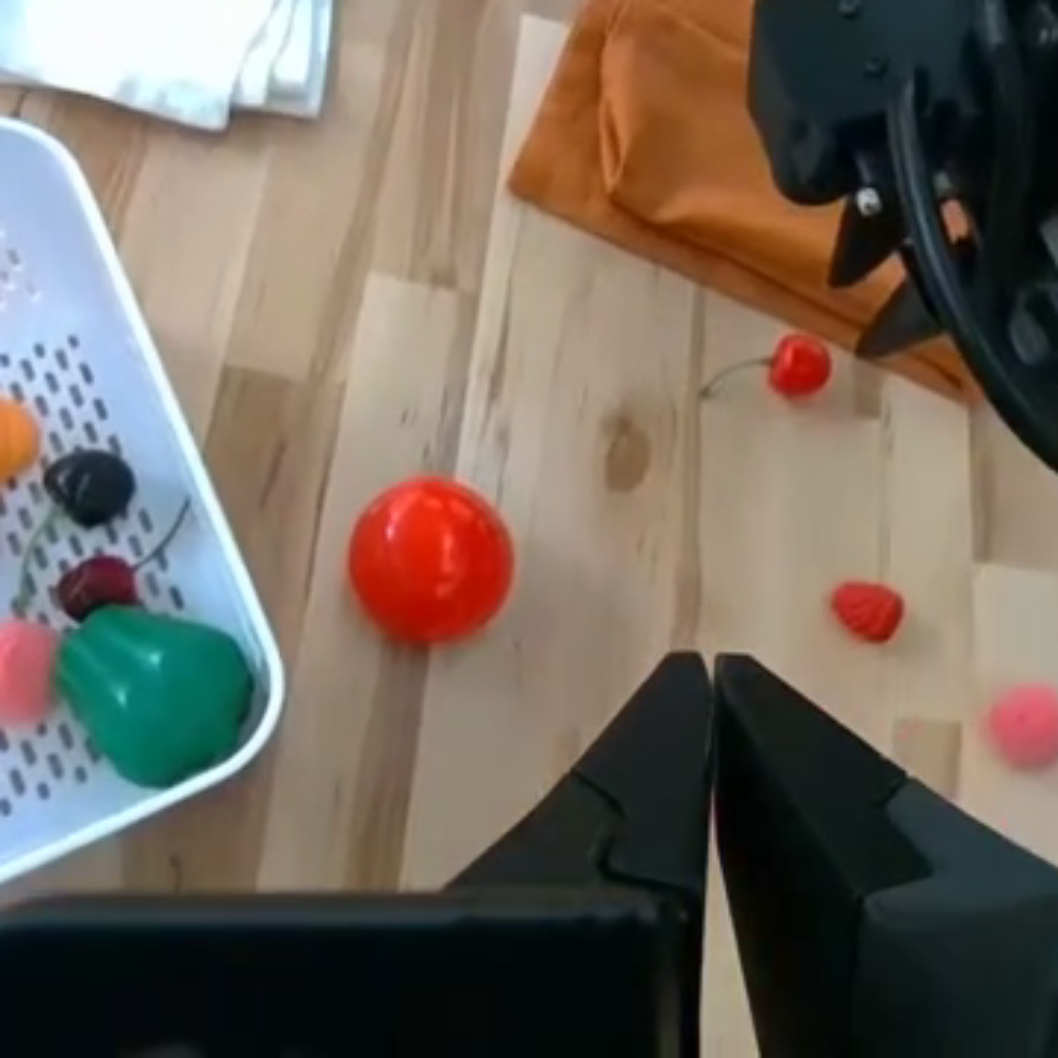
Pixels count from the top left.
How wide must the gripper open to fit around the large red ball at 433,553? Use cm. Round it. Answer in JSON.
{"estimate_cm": 5}
